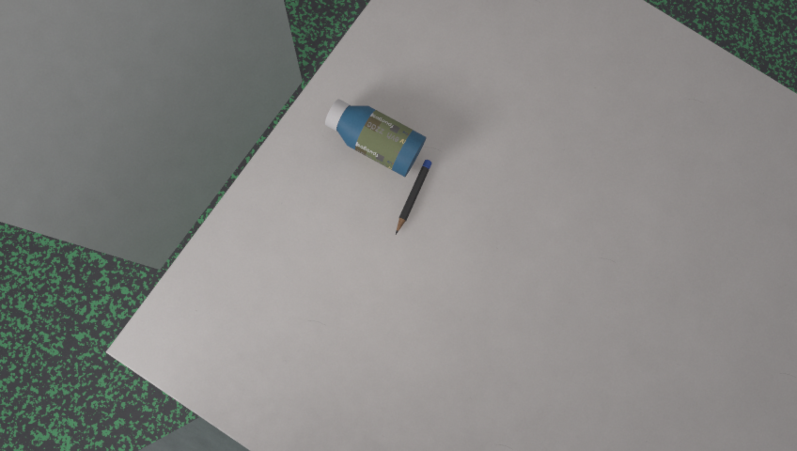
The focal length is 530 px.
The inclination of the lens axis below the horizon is 78 degrees.
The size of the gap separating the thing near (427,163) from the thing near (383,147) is 0.9 cm.
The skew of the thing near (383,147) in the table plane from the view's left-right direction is 28 degrees.
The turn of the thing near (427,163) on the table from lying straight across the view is 66 degrees.
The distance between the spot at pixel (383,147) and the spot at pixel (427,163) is 5.8 cm.
